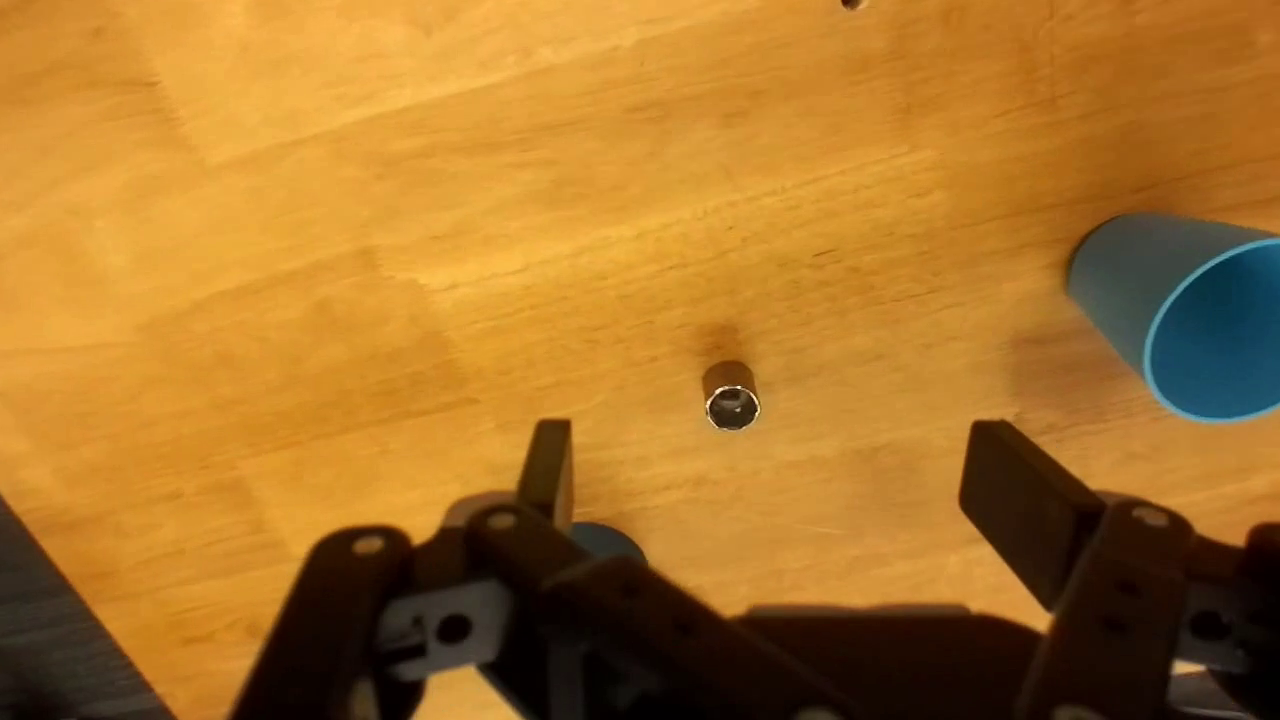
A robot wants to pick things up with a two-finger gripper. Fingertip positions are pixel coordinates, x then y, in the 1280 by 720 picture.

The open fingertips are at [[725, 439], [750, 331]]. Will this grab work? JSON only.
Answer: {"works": true}

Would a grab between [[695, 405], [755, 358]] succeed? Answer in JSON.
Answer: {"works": true}

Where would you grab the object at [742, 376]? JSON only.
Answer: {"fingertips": [[684, 394], [775, 378]]}

